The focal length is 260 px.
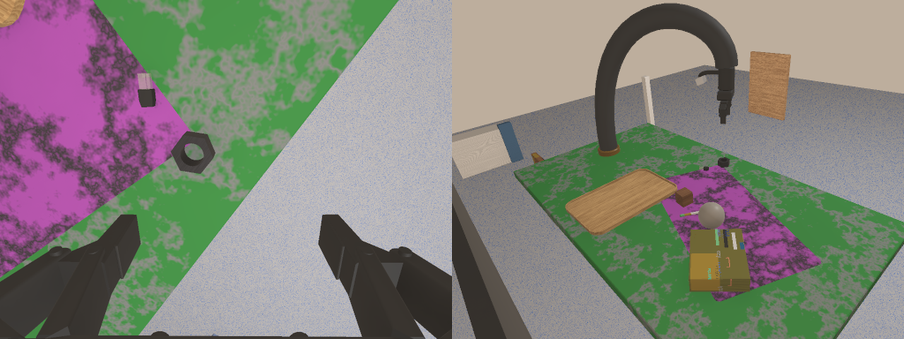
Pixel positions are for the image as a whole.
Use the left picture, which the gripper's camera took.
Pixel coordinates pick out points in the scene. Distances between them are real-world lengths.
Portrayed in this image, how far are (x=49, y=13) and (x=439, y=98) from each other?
4.299ft

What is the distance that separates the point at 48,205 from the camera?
33.0 centimetres

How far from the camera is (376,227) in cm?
127.6

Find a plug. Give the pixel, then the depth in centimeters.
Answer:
(146,91), 26.0 centimeters

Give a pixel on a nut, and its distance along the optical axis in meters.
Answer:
(188, 162), 0.283 meters

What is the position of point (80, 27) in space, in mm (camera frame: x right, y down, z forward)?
(-142, -138, 256)

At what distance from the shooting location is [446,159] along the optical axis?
1139mm

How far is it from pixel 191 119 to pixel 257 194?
3.336 ft

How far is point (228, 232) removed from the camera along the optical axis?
4.422ft

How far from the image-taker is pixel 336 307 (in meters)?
1.462

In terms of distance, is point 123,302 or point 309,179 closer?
point 123,302

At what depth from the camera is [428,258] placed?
131.1 centimetres

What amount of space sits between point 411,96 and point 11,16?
1260mm

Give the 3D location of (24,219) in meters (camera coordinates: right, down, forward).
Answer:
(-0.259, 0.064, 0.340)

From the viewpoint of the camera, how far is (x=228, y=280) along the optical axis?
1454 mm

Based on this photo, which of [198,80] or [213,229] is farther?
[213,229]

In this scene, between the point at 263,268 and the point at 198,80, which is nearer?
the point at 198,80

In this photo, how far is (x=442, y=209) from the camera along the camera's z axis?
3.995ft

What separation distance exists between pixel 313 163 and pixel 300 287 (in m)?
0.709
